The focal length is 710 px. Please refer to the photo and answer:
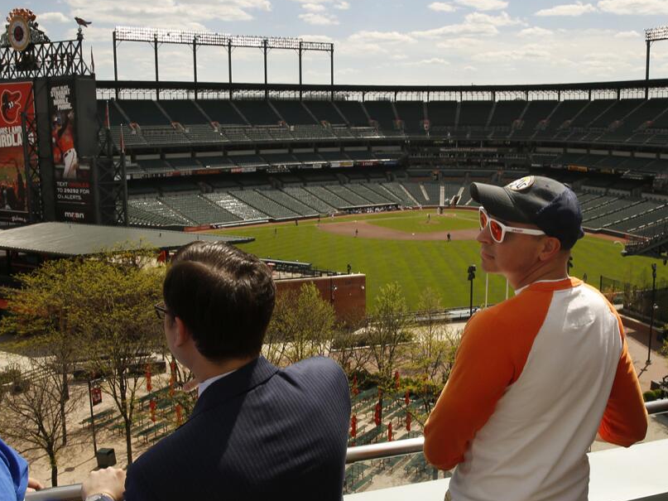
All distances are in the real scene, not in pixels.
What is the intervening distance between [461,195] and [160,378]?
50.5 metres

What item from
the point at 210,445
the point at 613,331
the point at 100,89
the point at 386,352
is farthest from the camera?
the point at 100,89

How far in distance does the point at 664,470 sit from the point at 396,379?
69.0 feet

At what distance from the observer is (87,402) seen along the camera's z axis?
988 inches

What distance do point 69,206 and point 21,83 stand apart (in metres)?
7.20

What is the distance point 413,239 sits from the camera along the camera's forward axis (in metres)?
52.9

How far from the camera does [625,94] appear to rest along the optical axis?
77.2 m

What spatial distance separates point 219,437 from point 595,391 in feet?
4.66

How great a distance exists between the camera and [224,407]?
6.68ft

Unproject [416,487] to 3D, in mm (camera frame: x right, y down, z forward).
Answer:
(395, 1127, 3359)

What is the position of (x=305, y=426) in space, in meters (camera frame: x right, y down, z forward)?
(-0.08, 0.52, 2.13)

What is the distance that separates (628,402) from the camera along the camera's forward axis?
112 inches

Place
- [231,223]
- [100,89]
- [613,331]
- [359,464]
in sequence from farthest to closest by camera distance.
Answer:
[100,89]
[231,223]
[359,464]
[613,331]

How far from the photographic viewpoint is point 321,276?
111ft

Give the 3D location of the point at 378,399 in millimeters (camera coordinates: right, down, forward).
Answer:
(1377, 4561, 21705)

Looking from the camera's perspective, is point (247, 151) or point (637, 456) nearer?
point (637, 456)

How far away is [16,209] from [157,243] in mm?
14556

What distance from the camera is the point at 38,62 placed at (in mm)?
43037

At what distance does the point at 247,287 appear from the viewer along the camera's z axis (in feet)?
6.98

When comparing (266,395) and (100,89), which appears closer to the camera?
(266,395)

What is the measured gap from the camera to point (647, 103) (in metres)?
72.6

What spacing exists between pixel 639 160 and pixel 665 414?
6907 centimetres

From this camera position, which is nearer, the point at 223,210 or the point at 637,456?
the point at 637,456
